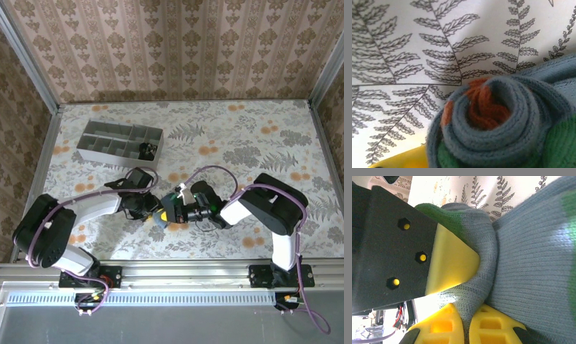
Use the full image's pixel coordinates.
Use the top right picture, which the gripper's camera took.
Input: Estimate the sideways and vertical offset of the teal-grey sock at (502, 138) from the gripper's line of sight.
Output: right by 0.4 centimeters / up by 2.9 centimeters
Input: distance camera the teal-grey sock at (502, 138)
Output: 5.8 centimeters
